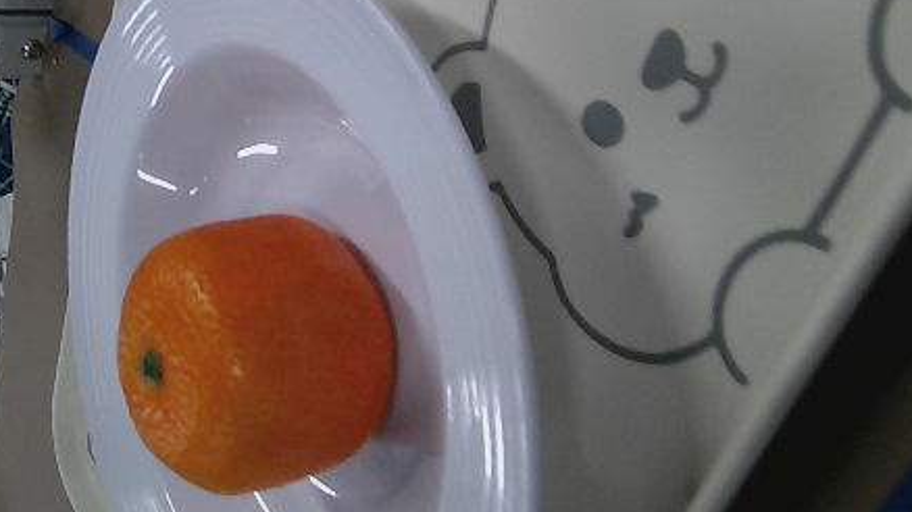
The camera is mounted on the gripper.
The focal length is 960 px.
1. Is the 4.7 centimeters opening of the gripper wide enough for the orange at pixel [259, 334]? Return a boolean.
False
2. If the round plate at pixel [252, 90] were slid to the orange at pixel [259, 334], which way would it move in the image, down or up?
Down.
